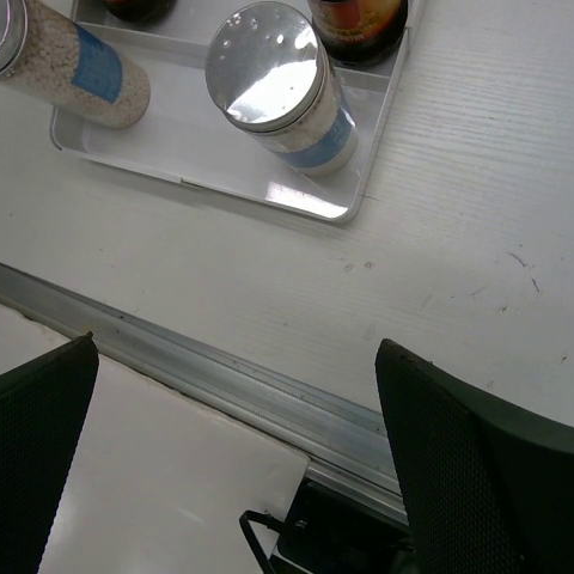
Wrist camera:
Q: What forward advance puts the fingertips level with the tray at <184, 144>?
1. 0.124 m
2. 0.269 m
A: 2
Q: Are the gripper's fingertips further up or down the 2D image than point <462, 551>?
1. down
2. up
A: 2
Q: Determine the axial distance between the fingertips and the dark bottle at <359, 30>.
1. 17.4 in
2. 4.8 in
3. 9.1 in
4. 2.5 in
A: 3
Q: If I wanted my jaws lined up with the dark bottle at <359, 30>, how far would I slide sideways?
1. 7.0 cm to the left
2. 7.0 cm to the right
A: 2
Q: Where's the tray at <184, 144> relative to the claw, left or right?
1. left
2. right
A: 1
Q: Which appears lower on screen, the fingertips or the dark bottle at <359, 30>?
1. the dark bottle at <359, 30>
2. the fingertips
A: 2
